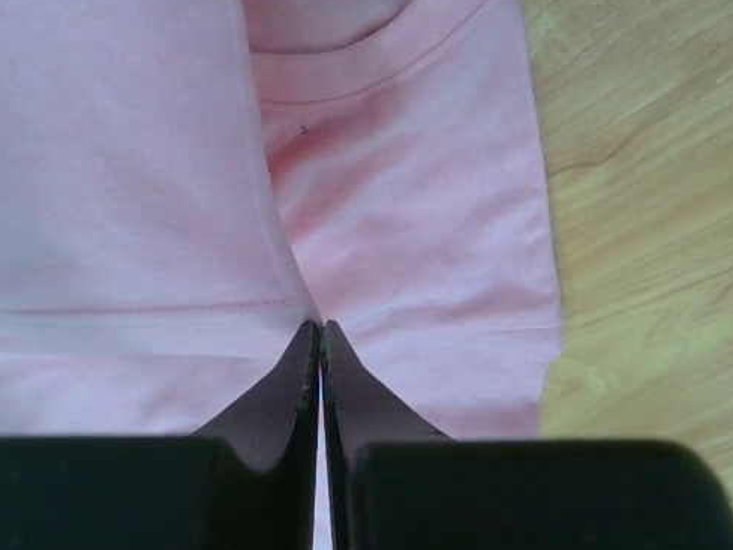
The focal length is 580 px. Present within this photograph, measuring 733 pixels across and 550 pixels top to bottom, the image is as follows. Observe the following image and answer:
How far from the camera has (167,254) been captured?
185mm

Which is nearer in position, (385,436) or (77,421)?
(385,436)

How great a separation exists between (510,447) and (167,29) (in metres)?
0.156

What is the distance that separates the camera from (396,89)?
0.185m

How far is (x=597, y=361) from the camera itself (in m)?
0.226

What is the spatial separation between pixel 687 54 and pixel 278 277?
0.141m

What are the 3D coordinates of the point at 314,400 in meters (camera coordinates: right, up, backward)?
(-0.009, -0.022, -0.102)

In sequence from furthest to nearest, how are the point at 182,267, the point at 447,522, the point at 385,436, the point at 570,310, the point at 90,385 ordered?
the point at 90,385, the point at 570,310, the point at 182,267, the point at 385,436, the point at 447,522

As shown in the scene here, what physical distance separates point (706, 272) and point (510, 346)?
0.071m

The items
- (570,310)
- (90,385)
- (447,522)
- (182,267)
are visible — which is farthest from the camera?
(90,385)

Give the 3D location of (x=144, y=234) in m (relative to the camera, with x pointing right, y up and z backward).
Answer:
(-0.072, 0.013, -0.183)

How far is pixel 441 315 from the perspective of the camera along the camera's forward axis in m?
0.220

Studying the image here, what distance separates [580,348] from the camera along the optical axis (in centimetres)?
22.4

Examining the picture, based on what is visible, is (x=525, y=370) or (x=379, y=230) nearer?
(x=379, y=230)

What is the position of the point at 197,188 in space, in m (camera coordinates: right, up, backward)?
(-0.052, 0.027, -0.174)

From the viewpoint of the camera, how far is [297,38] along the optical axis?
0.180m

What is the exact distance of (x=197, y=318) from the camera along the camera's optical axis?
0.654ft

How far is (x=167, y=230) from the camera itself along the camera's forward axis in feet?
0.594

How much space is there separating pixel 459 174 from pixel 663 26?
0.072 m

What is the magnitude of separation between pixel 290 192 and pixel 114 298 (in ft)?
0.236

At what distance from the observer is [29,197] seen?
17.9 cm

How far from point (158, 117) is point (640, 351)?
18.8cm

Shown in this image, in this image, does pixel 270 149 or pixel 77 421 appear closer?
pixel 270 149
